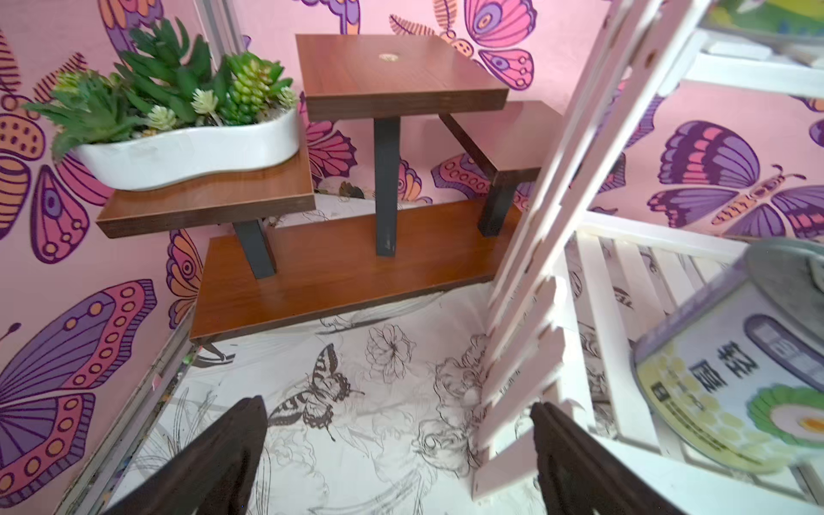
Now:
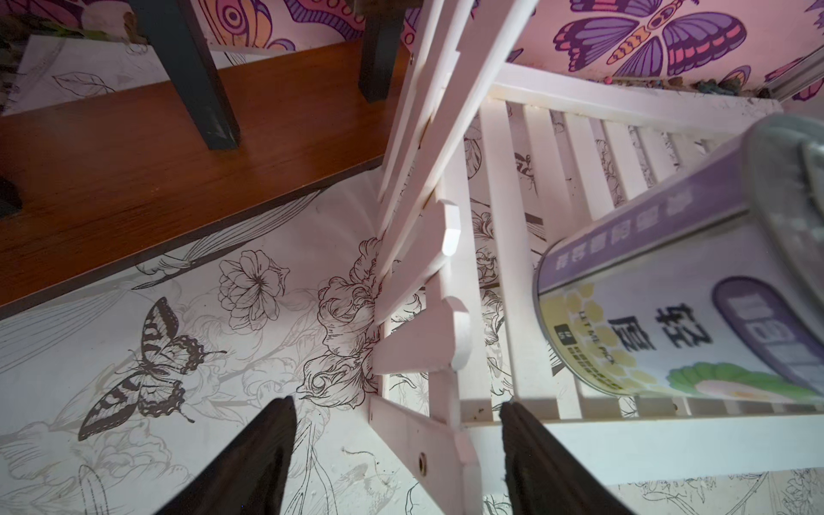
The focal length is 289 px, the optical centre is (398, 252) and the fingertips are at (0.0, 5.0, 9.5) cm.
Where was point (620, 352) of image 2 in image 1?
[705, 395]
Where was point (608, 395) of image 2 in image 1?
[719, 465]
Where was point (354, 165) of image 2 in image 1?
[471, 277]
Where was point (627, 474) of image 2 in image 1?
out of view
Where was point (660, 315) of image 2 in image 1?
[721, 354]
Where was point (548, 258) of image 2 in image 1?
[641, 341]
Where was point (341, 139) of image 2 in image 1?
[463, 259]
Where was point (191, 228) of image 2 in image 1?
[355, 301]
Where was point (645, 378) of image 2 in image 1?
[734, 422]
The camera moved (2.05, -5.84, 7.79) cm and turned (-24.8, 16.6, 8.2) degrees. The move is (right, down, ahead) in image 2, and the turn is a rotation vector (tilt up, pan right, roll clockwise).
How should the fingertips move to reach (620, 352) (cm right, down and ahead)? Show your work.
In image 1: (705, 395)
Lens distortion: small
With the camera's turn undone = (705, 395) rotated by (24.8, -16.6, -8.2) degrees = (557, 218)
Disparity in y = 218 - 352 = -134 px
Pixels from centre = 218 - 252 = -34 px
Depth = (focal length * move down - pixels from centre * move ahead) / disparity = (289 * (-5.84) - (-34) * 7.79) / (-134) = (-1687.76 - (-264.86)) / (-134) = -1422.9 / (-134) = 10.6 cm
Right of the camera: about 8.2 cm
Down from the camera: about 3.4 cm
From the fingertips = (right, down, depth) - fingertips = (8.2, 3.4, 10.6) - (0.0, 5.0, 9.5) = (8.2, -1.6, 1.1) cm
If I closed now, would that point be between the fingertips? no
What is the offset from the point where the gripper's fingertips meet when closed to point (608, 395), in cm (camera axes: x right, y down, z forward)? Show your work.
In image 1: (719, 465)
Lens distortion: small
With the camera's turn undone = (719, 465) rotated by (24.8, -16.6, -8.2) degrees = (557, 262)
Disparity in y = 262 - 395 = -133 px
Pixels from centre = 262 - 252 = 10 px
Depth = (focal length * move down - pixels from centre * move ahead) / disparity = (289 * (-5.84) - 10 * 7.79) / (-133) = (-1687.76 - 77.9) / (-133) = -1765.66 / (-133) = 13.3 cm
Right of the camera: about 9.7 cm
Down from the camera: about 6.2 cm
From the fingertips = (right, down, depth) - fingertips = (9.7, 6.2, 13.3) - (0.0, 5.0, 9.5) = (9.7, 1.2, 3.8) cm
If I closed now, would that point be between the fingertips? no
